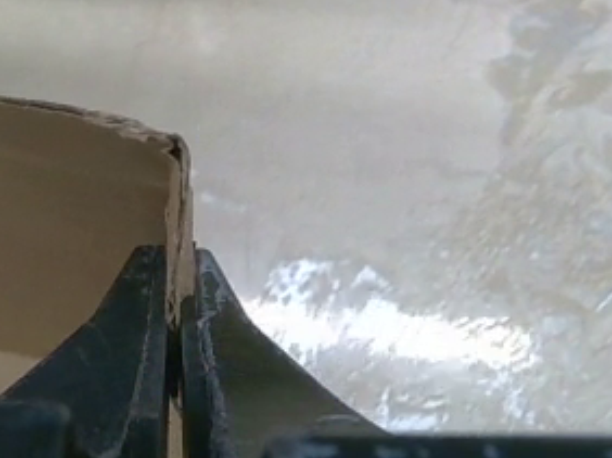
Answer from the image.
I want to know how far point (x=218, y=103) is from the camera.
approximately 324 millimeters
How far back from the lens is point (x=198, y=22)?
approximately 330 millimeters
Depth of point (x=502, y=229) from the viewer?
approximately 326 millimeters
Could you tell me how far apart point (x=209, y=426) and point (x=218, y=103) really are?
approximately 258 millimeters
